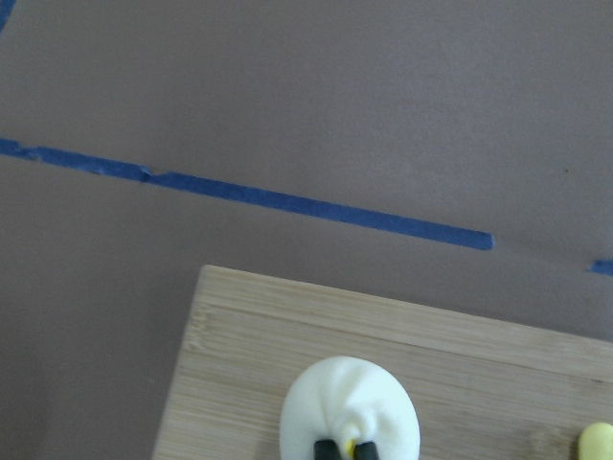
Query: What's the camera depth reading for point [214, 339]? Roughly is fine.
Result: 21 cm.
Query: How far apart are point [127, 44] and point [6, 263] in real space, point to point? Roughly is fine.
Result: 15 cm.
Query: Give me the range from the camera to point [305, 434]. Roughly is fine.
Result: 16 cm.
Query: depth from camera for point [6, 263]
Roughly is fine.
Result: 24 cm.
